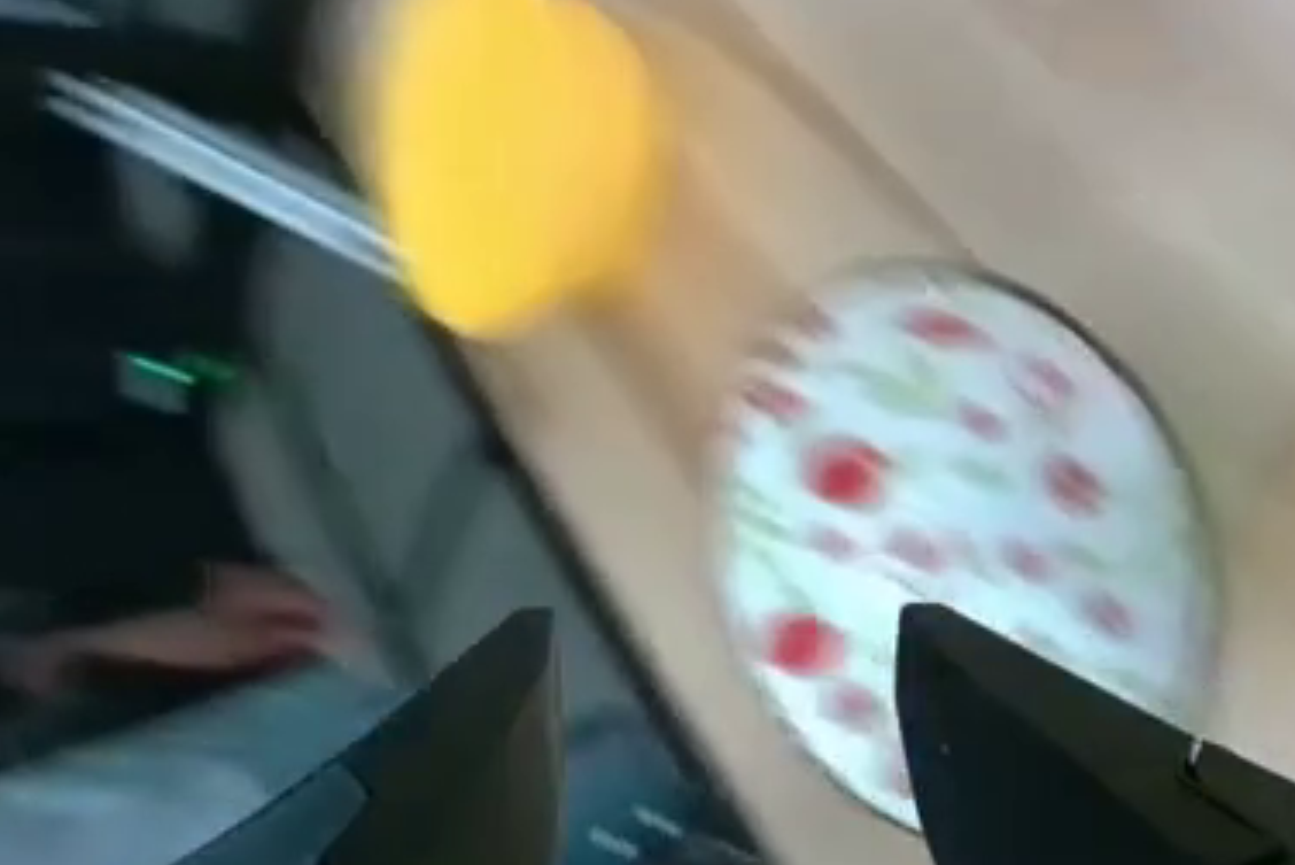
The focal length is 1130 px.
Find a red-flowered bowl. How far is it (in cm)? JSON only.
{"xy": [952, 470], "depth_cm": 26.3}
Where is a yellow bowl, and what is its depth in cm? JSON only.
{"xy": [518, 125], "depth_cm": 36.0}
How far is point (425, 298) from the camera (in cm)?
39.2
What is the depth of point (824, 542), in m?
0.277
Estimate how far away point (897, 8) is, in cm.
28.2
